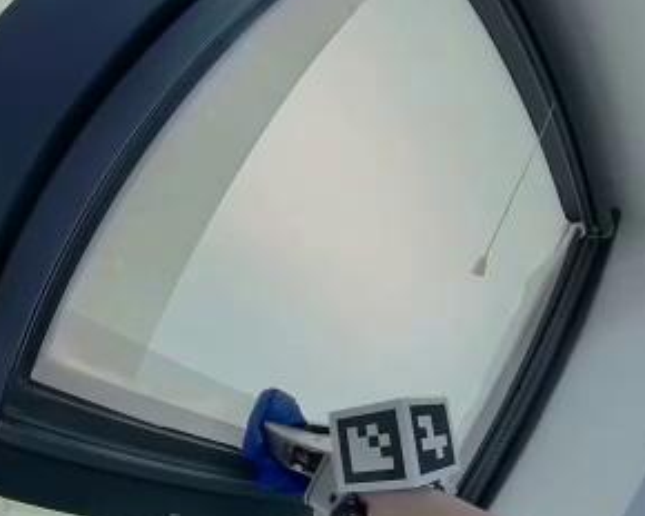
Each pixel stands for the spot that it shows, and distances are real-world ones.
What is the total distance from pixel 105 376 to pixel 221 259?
162mm

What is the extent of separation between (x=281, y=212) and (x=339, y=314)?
145 millimetres

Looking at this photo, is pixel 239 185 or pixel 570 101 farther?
pixel 570 101

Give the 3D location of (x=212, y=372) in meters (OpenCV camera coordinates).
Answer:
(-0.121, 0.119, 0.338)

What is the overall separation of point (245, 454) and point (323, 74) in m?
0.423

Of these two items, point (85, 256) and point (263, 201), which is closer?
point (85, 256)

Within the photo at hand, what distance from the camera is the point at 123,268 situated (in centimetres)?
28.9

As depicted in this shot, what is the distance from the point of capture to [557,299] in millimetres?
695

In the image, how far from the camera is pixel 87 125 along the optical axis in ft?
0.656

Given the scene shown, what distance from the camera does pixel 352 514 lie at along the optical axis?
0.216m

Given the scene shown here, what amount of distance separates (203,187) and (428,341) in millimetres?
401

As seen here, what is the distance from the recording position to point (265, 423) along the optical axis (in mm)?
312

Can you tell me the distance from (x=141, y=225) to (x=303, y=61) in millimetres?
243

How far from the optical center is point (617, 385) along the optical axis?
533mm

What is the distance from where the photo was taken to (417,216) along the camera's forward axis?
478mm

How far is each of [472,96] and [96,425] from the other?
0.655 metres

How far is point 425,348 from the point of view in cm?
52.0

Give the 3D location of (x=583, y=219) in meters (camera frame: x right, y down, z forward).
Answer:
(0.606, -0.126, 0.692)

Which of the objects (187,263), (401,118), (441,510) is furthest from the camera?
(401,118)

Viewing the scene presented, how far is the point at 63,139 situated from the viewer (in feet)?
0.616

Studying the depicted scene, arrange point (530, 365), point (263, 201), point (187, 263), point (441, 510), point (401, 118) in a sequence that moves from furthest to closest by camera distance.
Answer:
point (530, 365), point (401, 118), point (263, 201), point (187, 263), point (441, 510)

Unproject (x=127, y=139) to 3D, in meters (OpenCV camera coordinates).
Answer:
(-0.128, -0.085, 0.215)

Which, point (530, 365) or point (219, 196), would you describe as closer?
point (219, 196)
